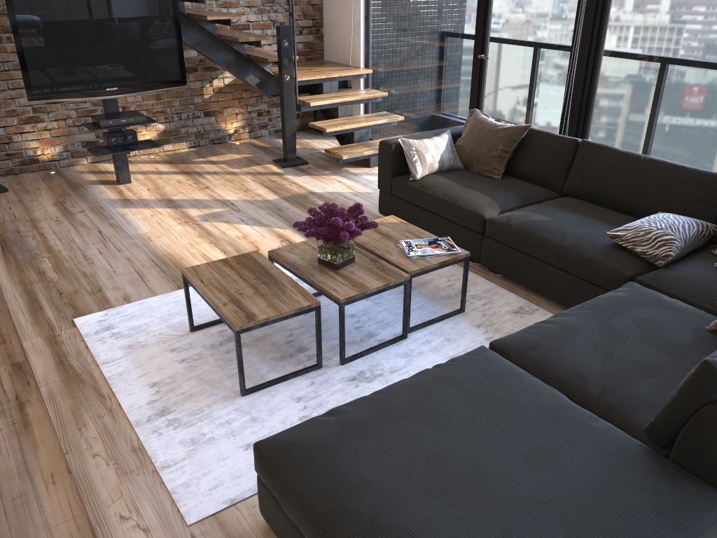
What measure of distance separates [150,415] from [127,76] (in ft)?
10.8

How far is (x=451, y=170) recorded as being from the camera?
172 inches

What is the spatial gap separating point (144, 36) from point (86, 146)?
56.8 inches

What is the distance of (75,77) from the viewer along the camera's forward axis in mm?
4645

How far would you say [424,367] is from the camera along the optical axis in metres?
2.86

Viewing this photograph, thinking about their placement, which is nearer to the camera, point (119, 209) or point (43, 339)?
point (43, 339)

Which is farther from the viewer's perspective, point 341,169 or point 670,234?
point 341,169

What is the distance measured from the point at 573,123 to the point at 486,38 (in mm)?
1088

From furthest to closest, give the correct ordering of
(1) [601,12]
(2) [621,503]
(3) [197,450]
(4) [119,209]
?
1. (4) [119,209]
2. (1) [601,12]
3. (3) [197,450]
4. (2) [621,503]

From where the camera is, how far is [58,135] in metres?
5.59

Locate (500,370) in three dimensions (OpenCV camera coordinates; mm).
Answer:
(510, 330, 2235)

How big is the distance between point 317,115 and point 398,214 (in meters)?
2.93

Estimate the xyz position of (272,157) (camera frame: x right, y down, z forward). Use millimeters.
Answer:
(-837, -1167, 6011)

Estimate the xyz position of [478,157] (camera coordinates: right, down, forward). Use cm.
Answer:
(82, -83, 426)

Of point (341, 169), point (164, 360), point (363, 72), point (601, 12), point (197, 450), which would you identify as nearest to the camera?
point (197, 450)

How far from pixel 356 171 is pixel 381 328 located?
272cm

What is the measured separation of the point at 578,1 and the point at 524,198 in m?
1.48

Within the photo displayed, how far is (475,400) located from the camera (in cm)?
206

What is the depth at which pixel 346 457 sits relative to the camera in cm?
181

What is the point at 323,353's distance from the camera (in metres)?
2.97

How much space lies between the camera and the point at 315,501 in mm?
1697

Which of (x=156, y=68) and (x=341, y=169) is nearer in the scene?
(x=156, y=68)

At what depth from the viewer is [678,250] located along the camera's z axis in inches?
118
